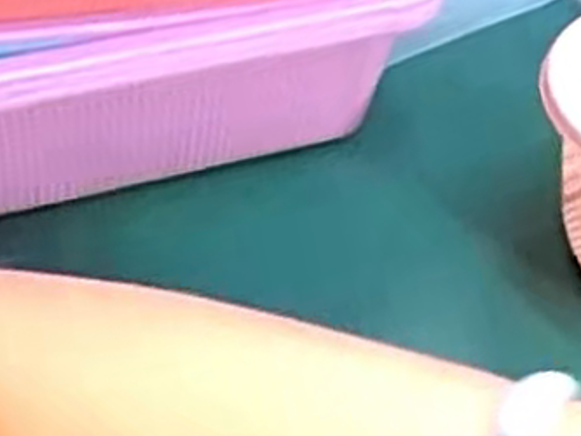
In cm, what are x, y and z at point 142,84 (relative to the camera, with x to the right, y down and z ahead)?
(-5.5, -5.0, 47.7)

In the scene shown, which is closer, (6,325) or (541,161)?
(6,325)

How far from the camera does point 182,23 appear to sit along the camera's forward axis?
489mm

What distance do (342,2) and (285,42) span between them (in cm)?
3.3

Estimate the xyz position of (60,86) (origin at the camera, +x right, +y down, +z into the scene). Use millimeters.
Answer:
(-82, -47, 460)

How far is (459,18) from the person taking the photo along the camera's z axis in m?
0.67

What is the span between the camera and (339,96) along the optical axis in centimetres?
55.0

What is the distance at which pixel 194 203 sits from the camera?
54.9 centimetres

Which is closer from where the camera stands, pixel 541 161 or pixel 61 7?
pixel 61 7

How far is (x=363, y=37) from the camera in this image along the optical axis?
512 millimetres

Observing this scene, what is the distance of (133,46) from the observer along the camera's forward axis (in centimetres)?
47.5

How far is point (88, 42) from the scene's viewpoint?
467 mm

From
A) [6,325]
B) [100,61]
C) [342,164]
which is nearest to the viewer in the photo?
[6,325]

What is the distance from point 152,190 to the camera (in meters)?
0.54

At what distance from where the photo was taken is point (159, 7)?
492 millimetres

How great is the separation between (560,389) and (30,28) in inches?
10.31

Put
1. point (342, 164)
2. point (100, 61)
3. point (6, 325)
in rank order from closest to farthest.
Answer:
point (6, 325) < point (100, 61) < point (342, 164)

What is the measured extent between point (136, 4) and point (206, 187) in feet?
0.31

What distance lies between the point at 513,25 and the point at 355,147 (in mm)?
158

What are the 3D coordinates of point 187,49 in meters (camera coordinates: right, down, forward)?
(-0.038, -0.063, 0.479)

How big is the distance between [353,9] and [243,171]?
99 mm

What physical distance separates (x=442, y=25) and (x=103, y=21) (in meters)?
0.24

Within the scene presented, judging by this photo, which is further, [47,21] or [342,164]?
[342,164]
